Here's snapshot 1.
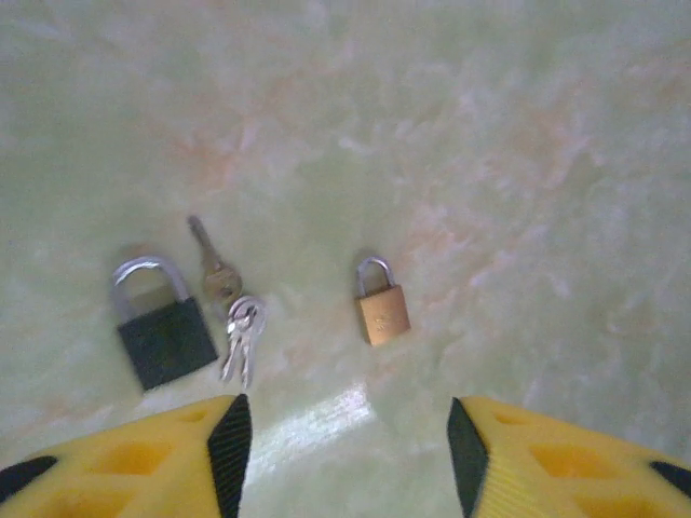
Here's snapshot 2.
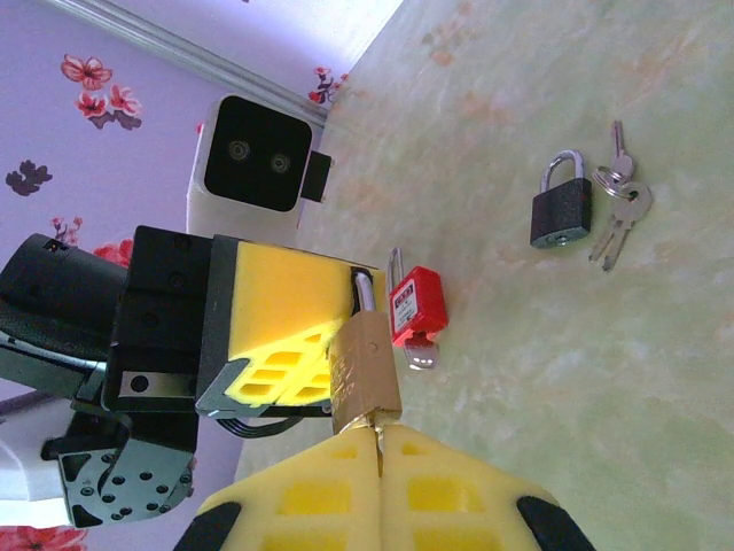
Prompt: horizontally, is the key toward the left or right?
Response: right

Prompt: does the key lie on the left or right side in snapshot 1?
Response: left

